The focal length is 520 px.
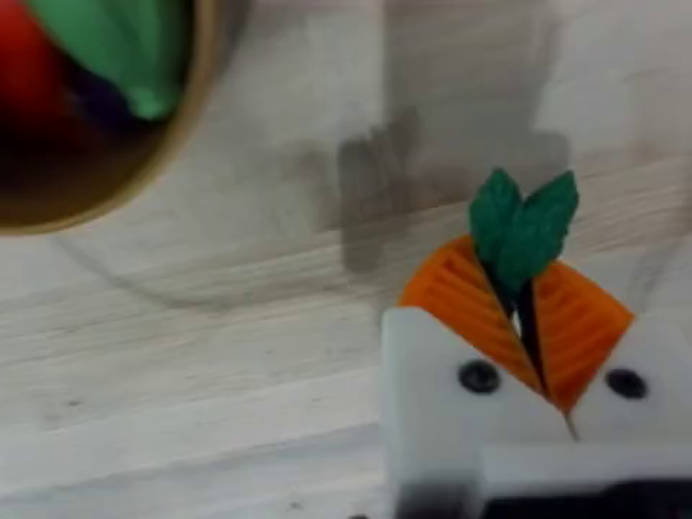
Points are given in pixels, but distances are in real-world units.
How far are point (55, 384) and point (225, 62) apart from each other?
7.96 inches

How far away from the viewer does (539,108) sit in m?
0.238

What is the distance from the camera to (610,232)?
263 mm

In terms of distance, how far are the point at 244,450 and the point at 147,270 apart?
0.126 metres

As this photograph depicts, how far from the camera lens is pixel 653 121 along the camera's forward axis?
0.240 metres

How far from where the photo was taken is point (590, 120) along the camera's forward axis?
0.788 feet

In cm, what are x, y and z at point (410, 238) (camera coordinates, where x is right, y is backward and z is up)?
(3.3, -26.5, 1.1)

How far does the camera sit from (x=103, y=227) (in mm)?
263

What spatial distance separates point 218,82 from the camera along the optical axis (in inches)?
9.21

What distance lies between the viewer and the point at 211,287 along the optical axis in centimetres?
27.6

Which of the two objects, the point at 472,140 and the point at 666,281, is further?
the point at 666,281

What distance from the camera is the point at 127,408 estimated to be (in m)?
0.306

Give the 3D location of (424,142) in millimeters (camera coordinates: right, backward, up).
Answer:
(37, -245, 55)

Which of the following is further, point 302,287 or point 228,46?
point 302,287

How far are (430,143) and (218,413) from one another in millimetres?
194

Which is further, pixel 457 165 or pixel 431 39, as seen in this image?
pixel 457 165

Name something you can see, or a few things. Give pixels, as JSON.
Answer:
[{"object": "vegetable", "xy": [525, 224]}]

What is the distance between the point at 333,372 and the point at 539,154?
159 mm
